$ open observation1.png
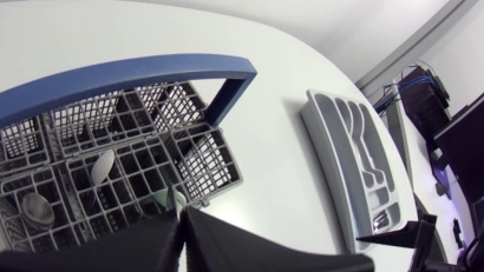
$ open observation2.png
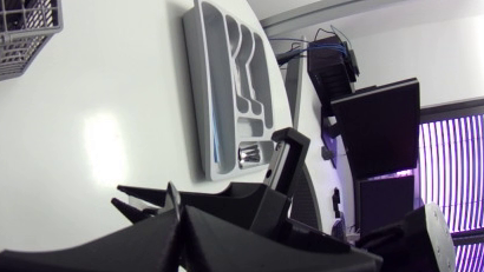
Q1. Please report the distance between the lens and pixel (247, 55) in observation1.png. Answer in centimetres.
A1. Estimated at 60.1 cm.

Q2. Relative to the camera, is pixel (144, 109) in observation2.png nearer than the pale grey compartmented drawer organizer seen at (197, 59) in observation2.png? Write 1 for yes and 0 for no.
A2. 1

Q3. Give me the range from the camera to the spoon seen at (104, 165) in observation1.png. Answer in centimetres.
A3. It's about 16.7 cm away.

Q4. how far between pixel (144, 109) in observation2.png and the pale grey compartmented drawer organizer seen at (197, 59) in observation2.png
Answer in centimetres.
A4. roughly 14.9 cm

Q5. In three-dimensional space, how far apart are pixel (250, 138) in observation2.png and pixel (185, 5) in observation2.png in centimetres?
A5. Around 32.4 cm, point to point.

